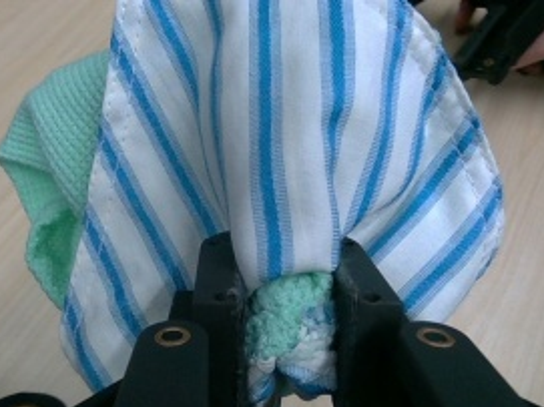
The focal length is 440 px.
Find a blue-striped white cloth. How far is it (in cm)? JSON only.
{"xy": [294, 135], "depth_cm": 8.5}
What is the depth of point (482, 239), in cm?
10.4
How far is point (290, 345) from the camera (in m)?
0.084
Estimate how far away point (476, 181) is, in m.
0.106
